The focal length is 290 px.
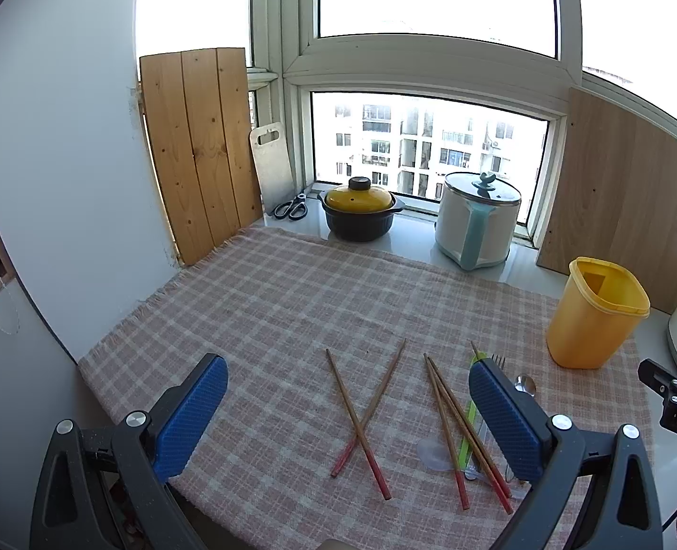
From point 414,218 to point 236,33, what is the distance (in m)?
0.692

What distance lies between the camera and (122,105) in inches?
13.05

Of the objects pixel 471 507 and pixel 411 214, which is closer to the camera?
pixel 471 507

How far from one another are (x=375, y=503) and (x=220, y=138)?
682 mm

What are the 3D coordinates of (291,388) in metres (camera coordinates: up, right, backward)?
(-0.145, -0.061, -0.352)

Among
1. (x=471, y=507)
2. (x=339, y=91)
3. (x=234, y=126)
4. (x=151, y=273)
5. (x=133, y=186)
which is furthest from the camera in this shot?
(x=339, y=91)

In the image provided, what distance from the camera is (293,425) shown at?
310 millimetres

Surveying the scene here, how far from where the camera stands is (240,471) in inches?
10.20

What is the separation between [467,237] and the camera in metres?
0.472

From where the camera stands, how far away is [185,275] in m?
0.549

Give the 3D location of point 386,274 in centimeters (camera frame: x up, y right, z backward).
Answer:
(0.1, 8.9, -53.7)

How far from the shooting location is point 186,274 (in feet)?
1.812

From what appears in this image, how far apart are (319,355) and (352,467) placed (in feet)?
0.539

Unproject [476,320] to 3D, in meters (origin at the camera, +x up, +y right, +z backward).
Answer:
(-0.073, 0.223, -0.434)

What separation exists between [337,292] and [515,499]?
415 mm

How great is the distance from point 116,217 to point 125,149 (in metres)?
0.119

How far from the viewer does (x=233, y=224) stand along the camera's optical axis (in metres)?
0.666

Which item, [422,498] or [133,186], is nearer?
[422,498]

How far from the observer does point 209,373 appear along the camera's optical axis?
0.096 meters

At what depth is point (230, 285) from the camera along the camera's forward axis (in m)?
0.523

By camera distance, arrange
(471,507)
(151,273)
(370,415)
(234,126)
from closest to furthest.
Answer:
(471,507), (370,415), (151,273), (234,126)

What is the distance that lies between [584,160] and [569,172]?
0.047 meters

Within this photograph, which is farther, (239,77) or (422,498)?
(239,77)
